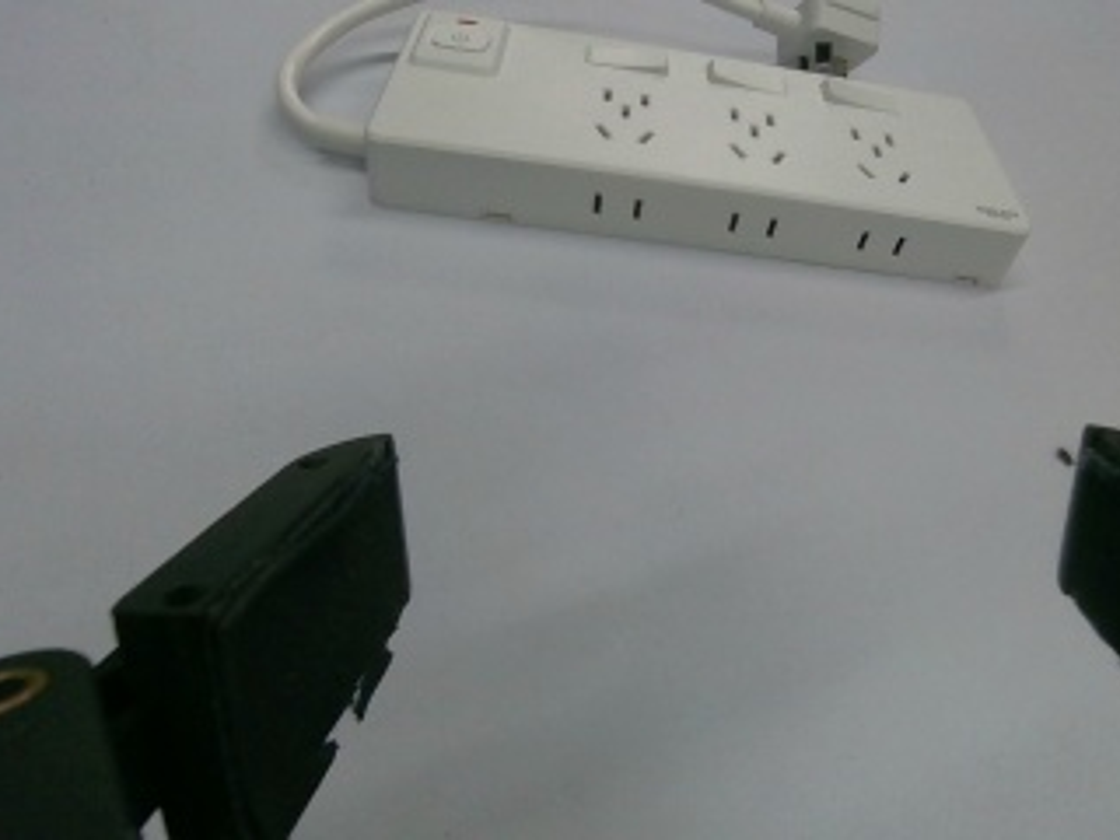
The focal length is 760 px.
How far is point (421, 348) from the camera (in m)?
0.204
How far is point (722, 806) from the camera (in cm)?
14.3
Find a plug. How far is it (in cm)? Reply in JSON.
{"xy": [827, 33], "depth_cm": 31.0}
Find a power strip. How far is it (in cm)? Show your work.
Pixel: (544, 127)
Opposite edges: (378, 102), (1018, 200)
Apparent size = √((1018 − 378)² + (200 − 102)²) = 647 px
Actual size ≈ 21.3 cm
Distance = focal length × actual size / apparent size = 760 × 21.3 / 647 = 25.0 cm
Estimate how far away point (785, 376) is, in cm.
22.0
